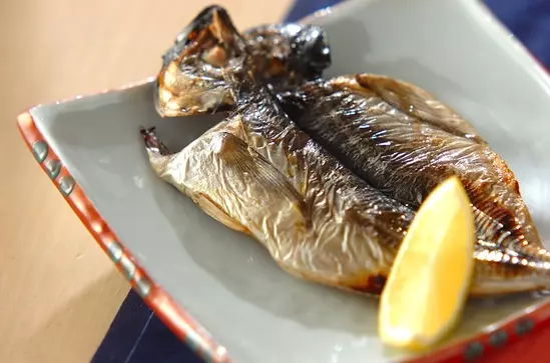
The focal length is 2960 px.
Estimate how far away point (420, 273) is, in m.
1.072
